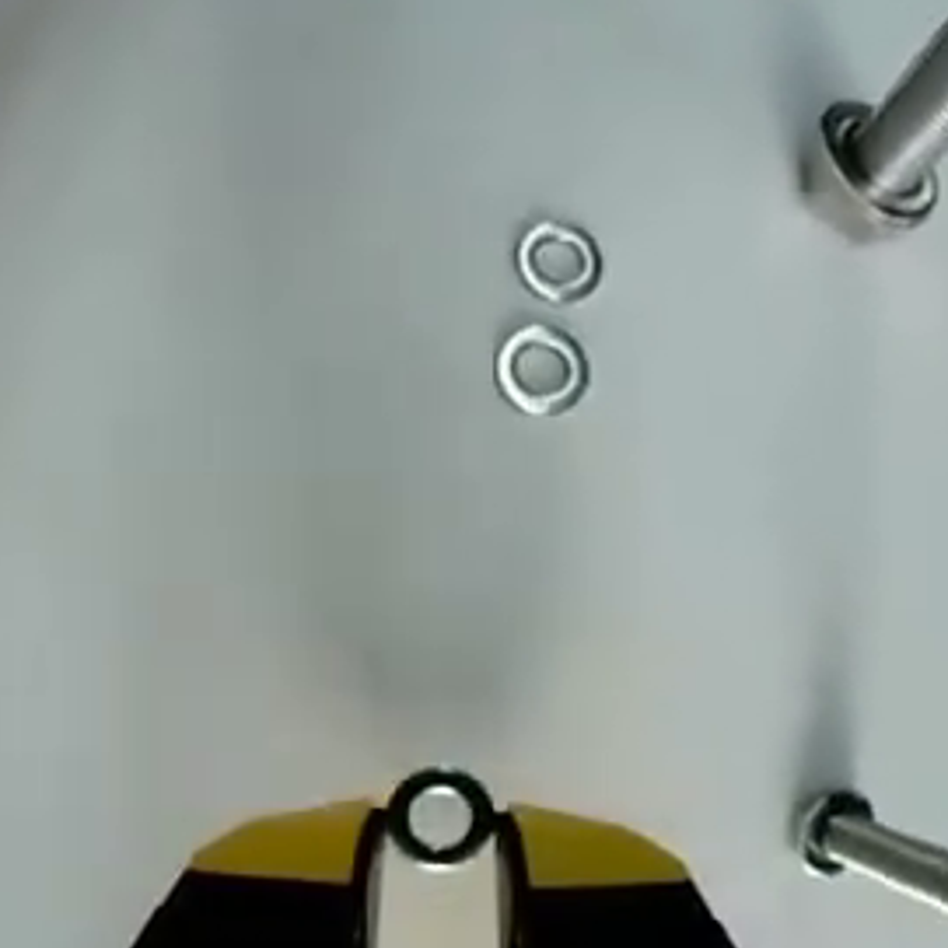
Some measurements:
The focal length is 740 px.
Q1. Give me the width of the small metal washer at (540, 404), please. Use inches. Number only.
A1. 0.7

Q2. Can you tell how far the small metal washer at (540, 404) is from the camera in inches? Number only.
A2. 5.6

